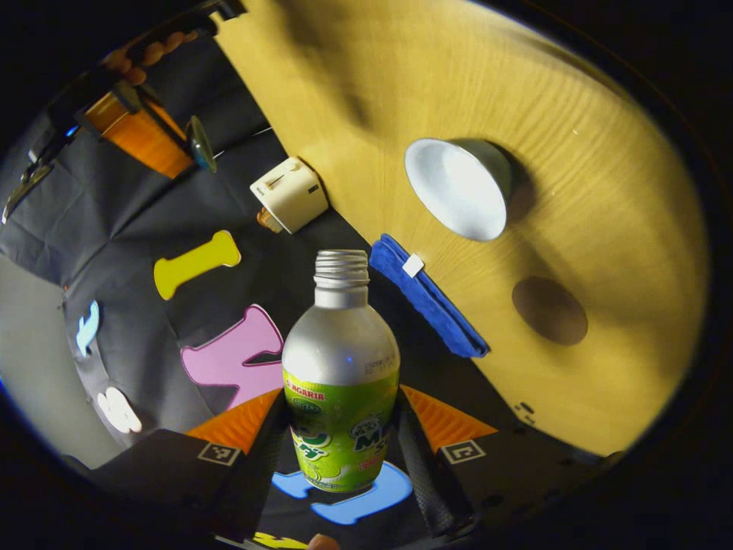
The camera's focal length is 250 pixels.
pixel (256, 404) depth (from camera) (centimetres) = 10.0
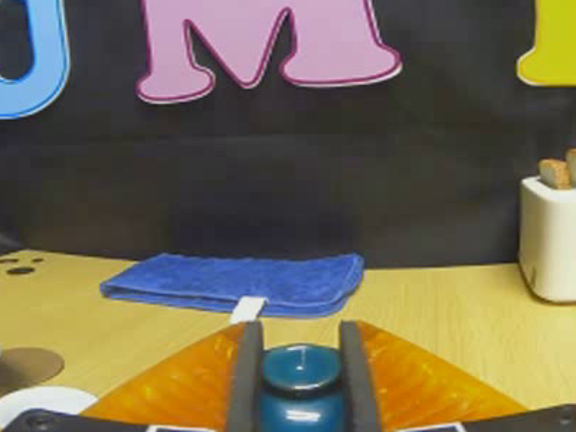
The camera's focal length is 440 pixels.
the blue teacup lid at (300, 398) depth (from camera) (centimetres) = 11.5
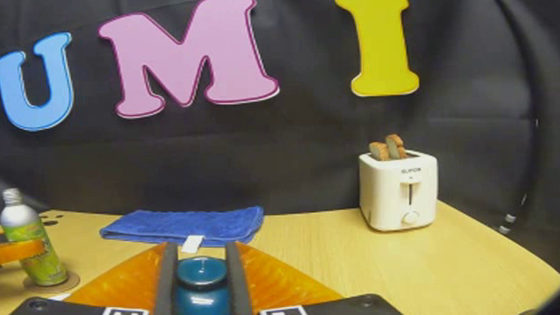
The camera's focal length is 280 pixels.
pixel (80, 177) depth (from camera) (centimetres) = 56.8
